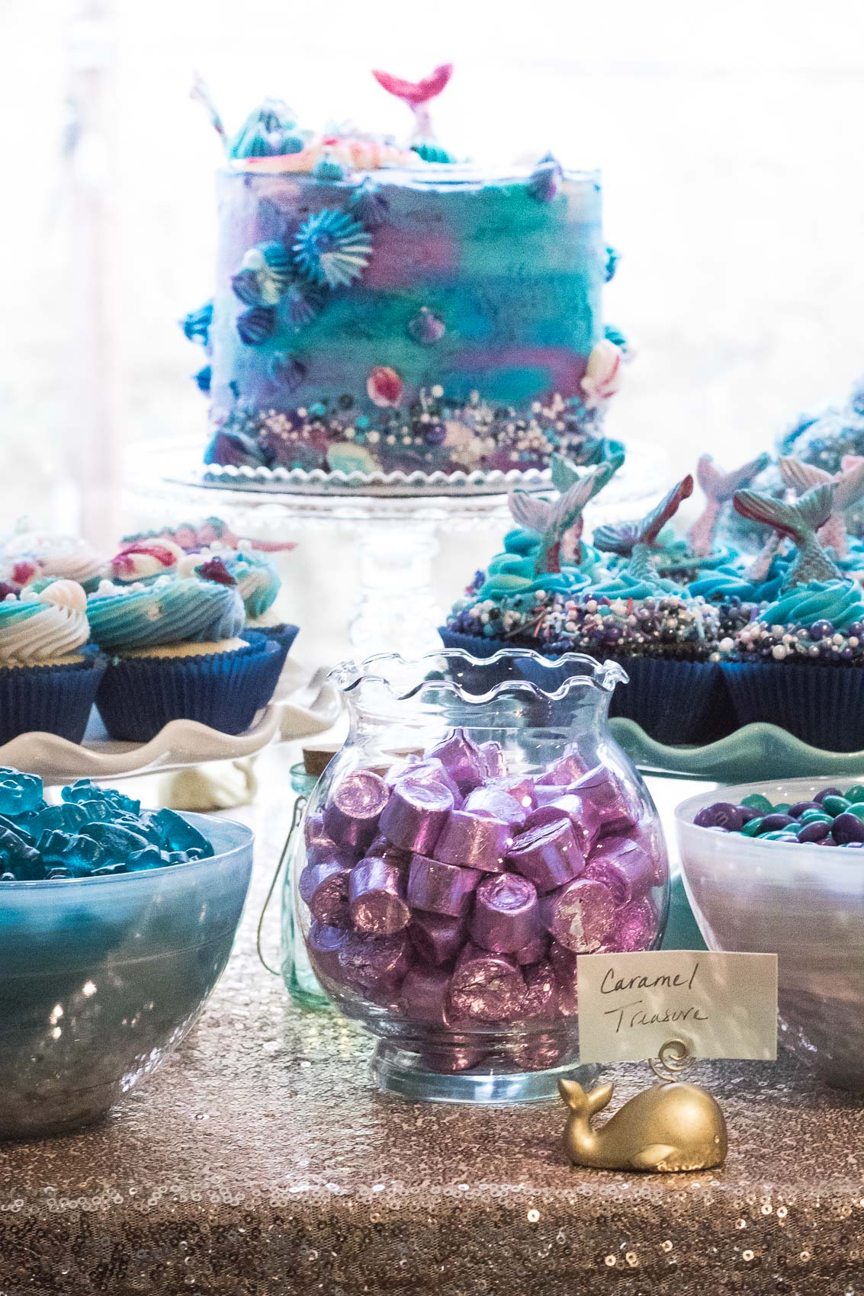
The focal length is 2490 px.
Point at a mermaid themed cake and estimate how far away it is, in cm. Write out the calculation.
Pixel: (403, 306)
Edge pixels: (220, 267), (621, 357)
Size in the image = √((621 − 220)² + (357 − 267)²) = 411 px
Actual size ≈ 21.0 cm
Depth = focal length × actual size ÷ size in the image = 2490 × 21.0 ÷ 411 = 127.2 cm
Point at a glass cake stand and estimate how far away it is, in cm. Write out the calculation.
Pixel: (371, 522)
Edge pixels: (138, 507), (643, 511)
Size in the image = √((643 − 138)² + (511 − 507)²) = 505 px
Actual size ≈ 26.2 cm
Depth = focal length × actual size ÷ size in the image = 2490 × 26.2 ÷ 505 = 129.2 cm
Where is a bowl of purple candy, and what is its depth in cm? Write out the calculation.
Pixel: (476, 867)
Edge pixels: (453, 1101), (499, 653)
Size in the image = √((499 − 453)² + (1101 − 653)²) = 450 px
Actual size ≈ 16.2 cm
Depth = focal length × actual size ÷ size in the image = 2490 × 16.2 ÷ 450 = 89.6 cm
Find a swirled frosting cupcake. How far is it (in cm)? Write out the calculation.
Pixel: (179, 656)
Edge pixels: (92, 631), (275, 683)
Size in the image = √((275 − 92)² + (683 − 631)²) = 190 px
Actual size ≈ 8.3 cm
Depth = focal length × actual size ÷ size in the image = 2490 × 8.3 ÷ 190 = 108.8 cm
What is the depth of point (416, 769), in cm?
89.6
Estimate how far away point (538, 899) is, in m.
0.875
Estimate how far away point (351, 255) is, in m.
1.248
